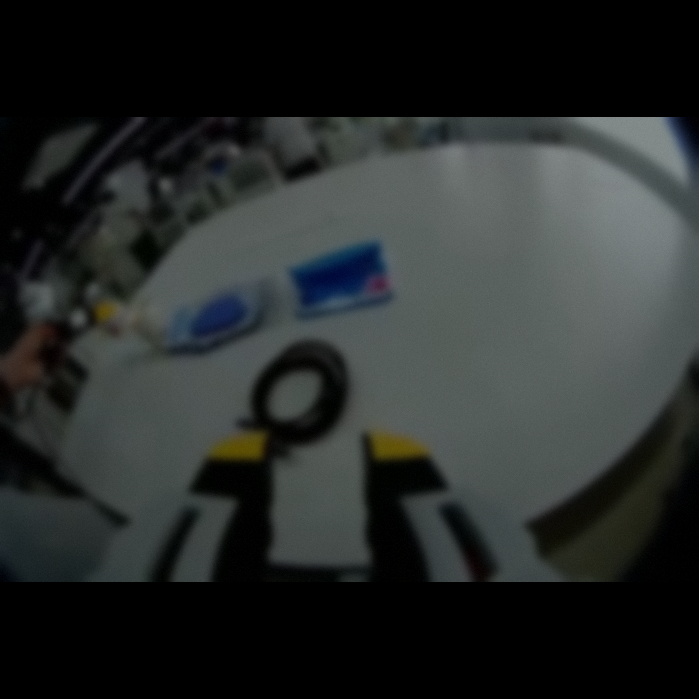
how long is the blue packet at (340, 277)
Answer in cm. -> Roughly 13.2 cm.
